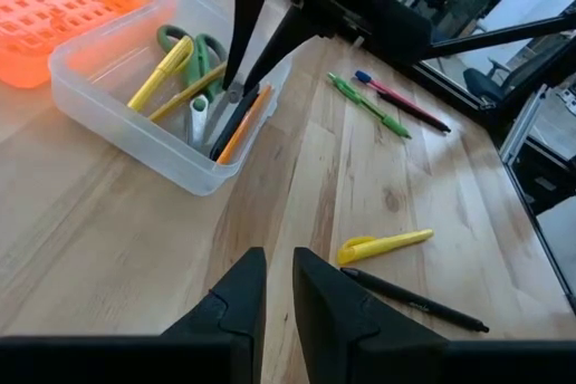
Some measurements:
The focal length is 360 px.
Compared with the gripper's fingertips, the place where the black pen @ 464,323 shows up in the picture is lower.
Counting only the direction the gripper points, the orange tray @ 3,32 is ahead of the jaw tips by 7.1 inches.
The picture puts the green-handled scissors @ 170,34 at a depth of 13.4 inches.
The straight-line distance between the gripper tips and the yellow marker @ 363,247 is 7.6 inches.
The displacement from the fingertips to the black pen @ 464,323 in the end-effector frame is 6.5 inches right, 5.3 inches down and 5.8 inches forward.
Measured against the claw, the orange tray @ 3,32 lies left.
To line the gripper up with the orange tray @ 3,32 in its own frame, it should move 7.3 inches left and 3.3 inches up.
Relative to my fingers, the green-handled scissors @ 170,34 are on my left.
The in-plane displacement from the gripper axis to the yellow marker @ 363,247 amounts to 3.1 inches right and 2.9 inches down.
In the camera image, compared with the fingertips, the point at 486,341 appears lower.
